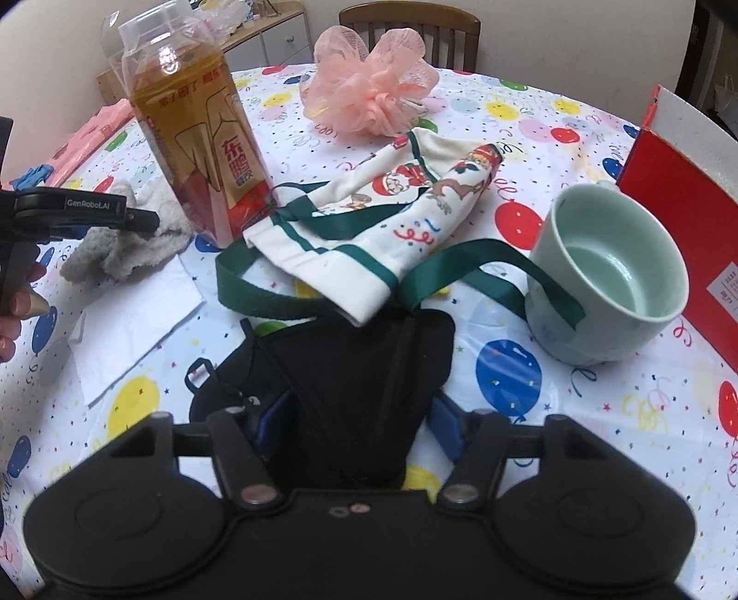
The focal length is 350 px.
What depth does the camera see point (x=146, y=157) at (cm)?

About 36.1 centimetres.

Order point (x=273, y=72) and point (x=307, y=403) by distance to the camera: which is closest?

Point (x=307, y=403).

Looking at this photo, what's the depth of point (x=189, y=244) (cm)?

About 25.3 centimetres.

Which sits in front relative to the camera, point (x=335, y=208) or the mint mug located at (x=609, y=277)?

The mint mug located at (x=609, y=277).

In this photo, does point (x=619, y=477) lie less than 3 centimetres from the point the shot was taken from?

Nope.

Straight-line distance, the mint mug located at (x=609, y=277) to point (x=146, y=157) (cm)?

About 52.0 centimetres.

